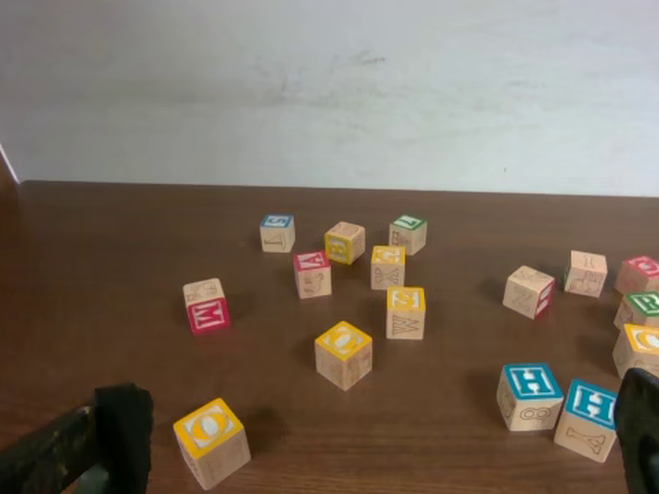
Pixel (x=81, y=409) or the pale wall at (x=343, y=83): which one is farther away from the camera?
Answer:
Probably the pale wall at (x=343, y=83).
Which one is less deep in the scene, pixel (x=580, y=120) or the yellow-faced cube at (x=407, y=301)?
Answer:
The yellow-faced cube at (x=407, y=301) is in front.
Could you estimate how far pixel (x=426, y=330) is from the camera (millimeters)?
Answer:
It's 368 millimeters away.
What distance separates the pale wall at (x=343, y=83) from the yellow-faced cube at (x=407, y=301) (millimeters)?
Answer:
Roughly 329 millimeters.
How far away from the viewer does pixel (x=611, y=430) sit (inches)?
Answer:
3.3 inches.
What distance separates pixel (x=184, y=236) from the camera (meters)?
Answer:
That's 0.531 meters.
